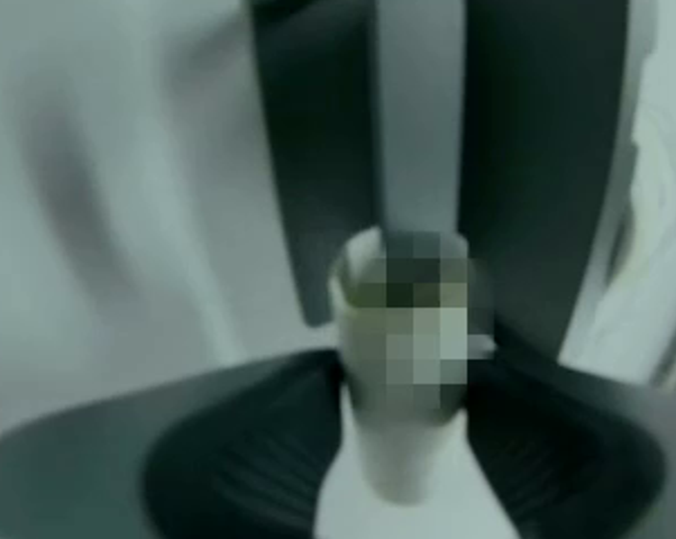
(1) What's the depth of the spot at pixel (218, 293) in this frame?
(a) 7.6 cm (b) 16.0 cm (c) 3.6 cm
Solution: b
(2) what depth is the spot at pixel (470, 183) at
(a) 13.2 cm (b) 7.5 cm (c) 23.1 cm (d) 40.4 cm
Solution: a
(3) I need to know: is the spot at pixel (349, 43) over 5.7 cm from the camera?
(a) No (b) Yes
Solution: b
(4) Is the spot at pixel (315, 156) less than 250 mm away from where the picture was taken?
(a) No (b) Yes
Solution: b
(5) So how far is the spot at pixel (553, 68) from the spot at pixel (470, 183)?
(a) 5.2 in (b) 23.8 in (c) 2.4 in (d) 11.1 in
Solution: c
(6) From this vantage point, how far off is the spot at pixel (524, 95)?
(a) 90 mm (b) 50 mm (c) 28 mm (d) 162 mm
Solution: a
